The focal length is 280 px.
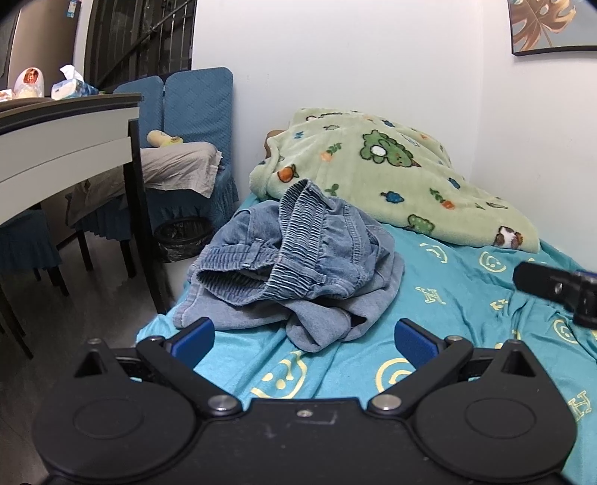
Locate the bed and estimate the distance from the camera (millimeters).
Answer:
(467, 295), 442 millimeters

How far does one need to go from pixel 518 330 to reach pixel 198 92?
1.379 meters

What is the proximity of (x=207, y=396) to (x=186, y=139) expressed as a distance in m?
1.291

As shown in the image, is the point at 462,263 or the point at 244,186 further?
the point at 244,186

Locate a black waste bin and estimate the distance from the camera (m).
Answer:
[183,239], 0.822 m

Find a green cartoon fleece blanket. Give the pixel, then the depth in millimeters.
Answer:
(385, 180), 702 millimeters

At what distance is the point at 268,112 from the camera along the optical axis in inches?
45.25

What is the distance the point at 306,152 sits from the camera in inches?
29.76

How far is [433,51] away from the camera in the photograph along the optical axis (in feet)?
3.142

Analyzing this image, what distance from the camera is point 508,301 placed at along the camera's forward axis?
41.5 cm

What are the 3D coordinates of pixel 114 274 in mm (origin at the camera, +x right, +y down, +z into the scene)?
(-875, 83, 1058)

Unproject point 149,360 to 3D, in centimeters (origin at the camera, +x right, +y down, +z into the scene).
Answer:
(-5.0, 3.4, 7.5)

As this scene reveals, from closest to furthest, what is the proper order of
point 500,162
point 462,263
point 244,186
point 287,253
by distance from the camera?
point 287,253 < point 462,263 < point 500,162 < point 244,186

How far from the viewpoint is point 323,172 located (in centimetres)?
72.2

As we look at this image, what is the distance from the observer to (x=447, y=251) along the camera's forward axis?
22.71 inches

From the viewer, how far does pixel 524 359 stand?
0.067 meters

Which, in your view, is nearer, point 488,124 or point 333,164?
point 333,164

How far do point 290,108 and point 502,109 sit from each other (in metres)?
0.990

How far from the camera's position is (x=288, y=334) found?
32.0 centimetres

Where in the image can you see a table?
[56, 142]

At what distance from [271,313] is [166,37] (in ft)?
5.252
